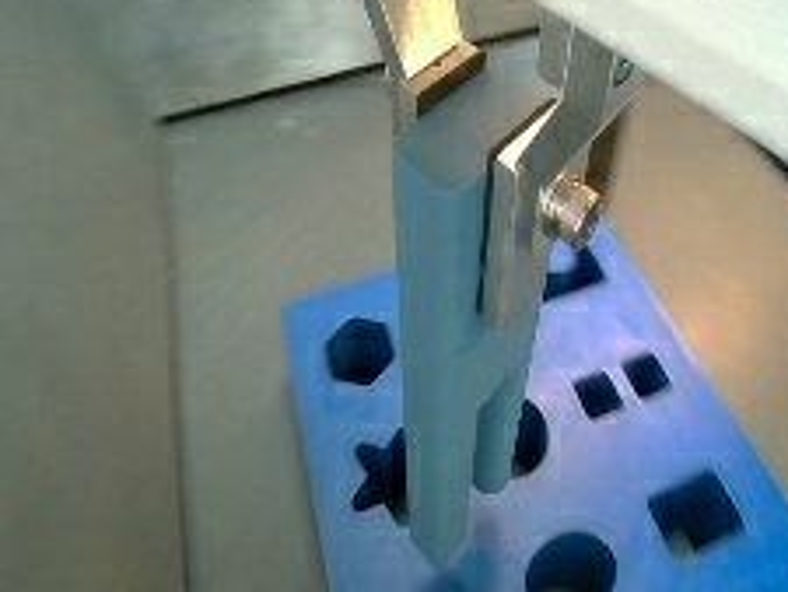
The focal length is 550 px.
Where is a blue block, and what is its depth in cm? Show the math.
Location: (639, 537)
Edge pixels: (326, 562), (764, 466)
Apparent size = √((764 - 326)² + (562 - 466)²) = 448 px
Physical size ≈ 23.1 cm
Distance from the camera = focal length · physical size / apparent size = 550 · 23.1 / 448 = 28.4 cm
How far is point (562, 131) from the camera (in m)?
0.109
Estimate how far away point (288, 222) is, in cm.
46.5
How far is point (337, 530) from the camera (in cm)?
27.3
